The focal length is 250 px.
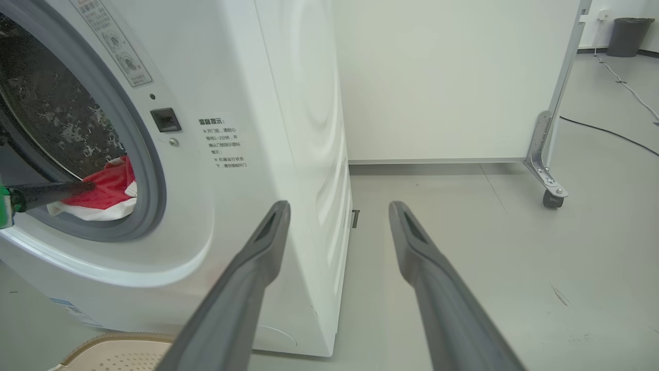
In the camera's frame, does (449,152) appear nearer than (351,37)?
No

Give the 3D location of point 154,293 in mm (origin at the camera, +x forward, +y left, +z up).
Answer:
(412, 281, -150)

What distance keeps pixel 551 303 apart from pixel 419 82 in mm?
664

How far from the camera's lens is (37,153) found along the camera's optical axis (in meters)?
0.40

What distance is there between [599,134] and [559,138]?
0.20 m

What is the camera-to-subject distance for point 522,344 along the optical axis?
47.5 centimetres

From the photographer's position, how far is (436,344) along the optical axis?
61 millimetres

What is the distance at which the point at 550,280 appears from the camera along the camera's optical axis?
22.43 inches

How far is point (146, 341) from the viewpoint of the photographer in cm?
42.9

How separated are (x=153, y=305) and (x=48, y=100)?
18.87 inches

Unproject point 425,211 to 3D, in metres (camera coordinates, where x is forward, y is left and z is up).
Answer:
(0.817, -0.329, -0.026)

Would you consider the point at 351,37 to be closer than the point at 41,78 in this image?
No

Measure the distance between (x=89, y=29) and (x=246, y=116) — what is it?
147mm

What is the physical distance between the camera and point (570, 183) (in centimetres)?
82.3

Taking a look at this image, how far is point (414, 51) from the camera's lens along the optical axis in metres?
0.71

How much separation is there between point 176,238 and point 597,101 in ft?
7.11

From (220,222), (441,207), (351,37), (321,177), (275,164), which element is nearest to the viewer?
(275,164)

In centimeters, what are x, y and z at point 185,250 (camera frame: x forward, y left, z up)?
(35.8, 19.7, -6.6)

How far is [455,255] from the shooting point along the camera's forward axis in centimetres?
66.6

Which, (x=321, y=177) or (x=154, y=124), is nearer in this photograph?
(x=154, y=124)

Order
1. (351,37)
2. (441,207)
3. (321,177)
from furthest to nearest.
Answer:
(441,207)
(351,37)
(321,177)

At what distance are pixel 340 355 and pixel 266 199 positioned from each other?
0.42 m

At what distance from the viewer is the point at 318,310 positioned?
391 millimetres
